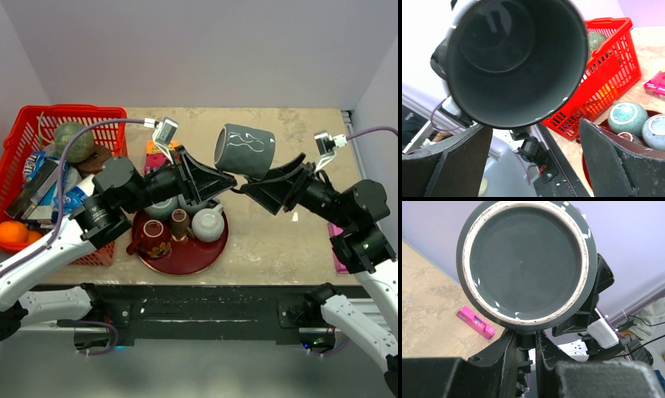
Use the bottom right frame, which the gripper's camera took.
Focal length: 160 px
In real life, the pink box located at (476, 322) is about 16.3 cm long.
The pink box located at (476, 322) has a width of 5.0 cm.
